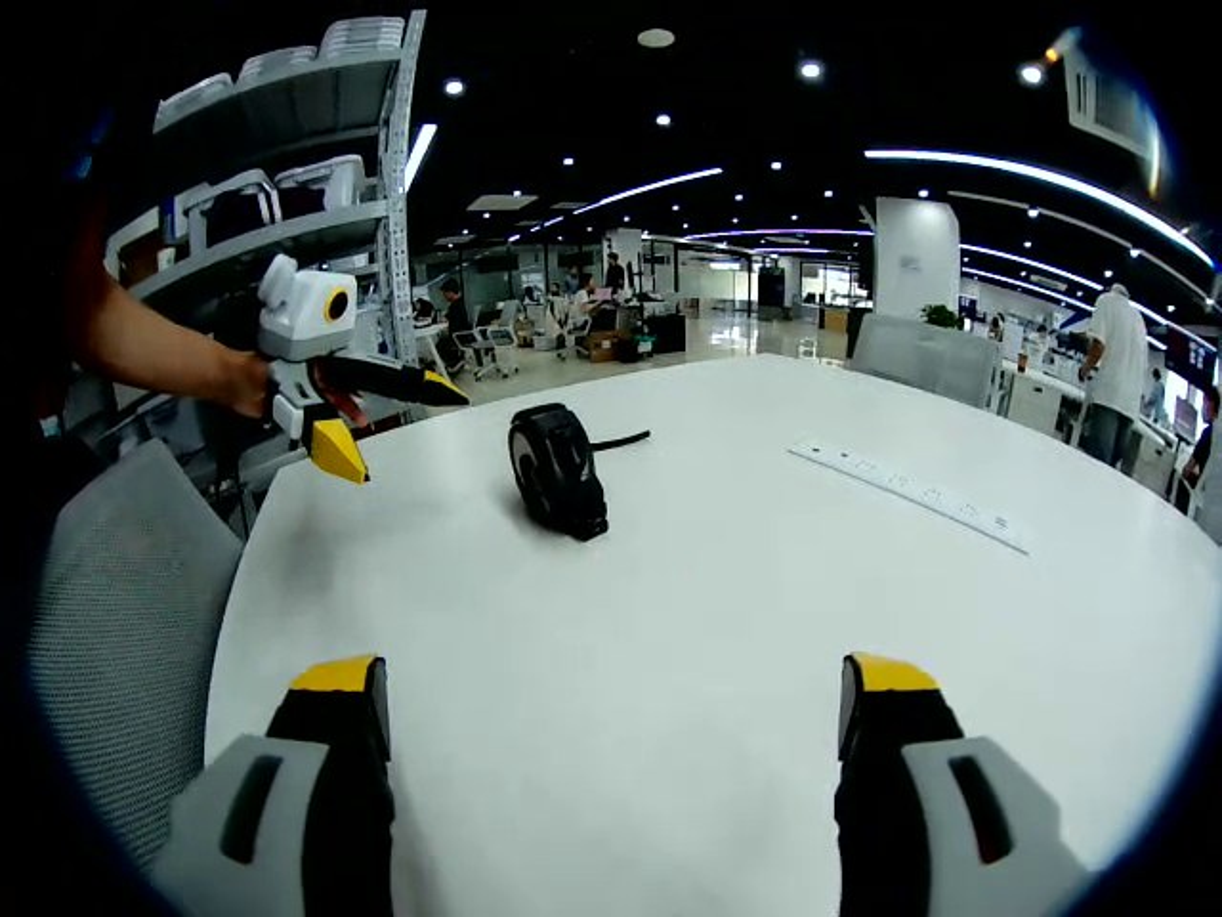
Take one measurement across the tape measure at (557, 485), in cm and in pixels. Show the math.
Real size ≈ 8.2 cm
Opposite edges: (543, 524), (580, 425)
Size in the image = √((580 - 543)² + (524 - 425)²) = 106 px
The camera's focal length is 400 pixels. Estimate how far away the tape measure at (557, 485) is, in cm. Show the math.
Distance from the camera = focal length × real size / size in the image = 400 × 8.2 / 106 = 30.9 cm
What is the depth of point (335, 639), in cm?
19.4
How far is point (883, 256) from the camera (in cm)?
379.9
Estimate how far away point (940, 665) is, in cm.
15.6
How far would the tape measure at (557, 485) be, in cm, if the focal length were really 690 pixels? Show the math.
Distance from the camera = focal length × real size / size in the image = 690 × 8.2 / 106 = 53.4 cm
